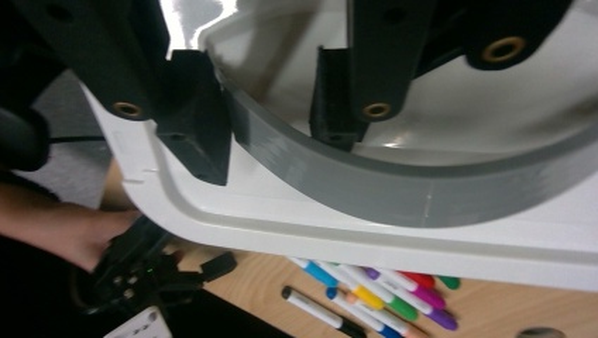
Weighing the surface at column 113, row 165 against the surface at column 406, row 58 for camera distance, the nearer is the surface at column 406, row 58.
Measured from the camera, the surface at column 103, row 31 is 49mm away.
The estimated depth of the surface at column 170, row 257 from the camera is 347mm.
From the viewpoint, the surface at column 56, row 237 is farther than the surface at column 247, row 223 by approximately 141mm.
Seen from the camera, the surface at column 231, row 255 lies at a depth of 370mm.
